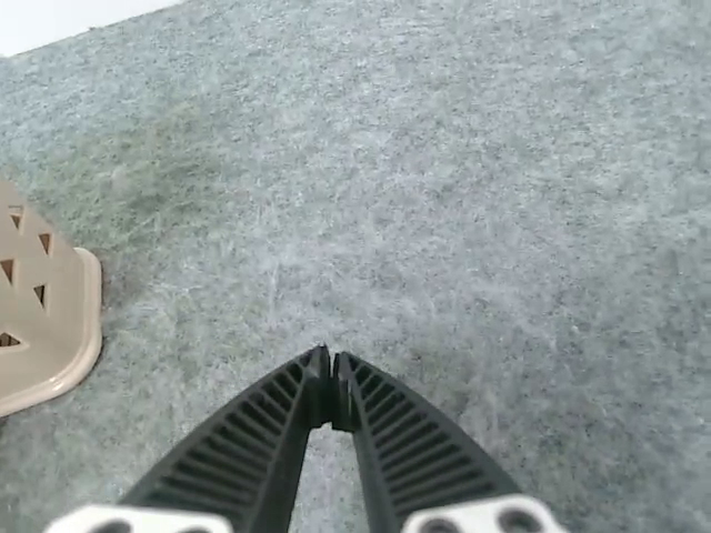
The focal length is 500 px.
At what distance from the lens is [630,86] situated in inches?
8.37

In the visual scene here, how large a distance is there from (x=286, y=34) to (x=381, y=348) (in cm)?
19.0

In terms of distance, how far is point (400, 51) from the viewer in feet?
0.826

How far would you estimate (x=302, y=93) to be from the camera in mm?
250

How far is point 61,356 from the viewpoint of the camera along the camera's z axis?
184 millimetres

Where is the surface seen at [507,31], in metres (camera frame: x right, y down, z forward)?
(0.076, -0.111, 0.245)

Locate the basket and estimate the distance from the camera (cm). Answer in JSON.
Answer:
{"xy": [50, 322], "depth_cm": 17.7}

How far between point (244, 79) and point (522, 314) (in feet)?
0.606

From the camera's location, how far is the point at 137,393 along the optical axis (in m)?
0.183

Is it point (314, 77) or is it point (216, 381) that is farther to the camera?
point (314, 77)

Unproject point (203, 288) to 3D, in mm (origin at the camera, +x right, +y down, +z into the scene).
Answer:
(-58, 11, 201)

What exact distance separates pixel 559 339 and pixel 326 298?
8.1 centimetres

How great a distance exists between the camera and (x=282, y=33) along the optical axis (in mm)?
279

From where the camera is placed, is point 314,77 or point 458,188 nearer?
point 458,188

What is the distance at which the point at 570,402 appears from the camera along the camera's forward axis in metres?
0.154

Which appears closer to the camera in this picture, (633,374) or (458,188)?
(633,374)

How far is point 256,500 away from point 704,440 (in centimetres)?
13.1

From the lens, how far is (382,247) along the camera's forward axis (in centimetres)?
19.5
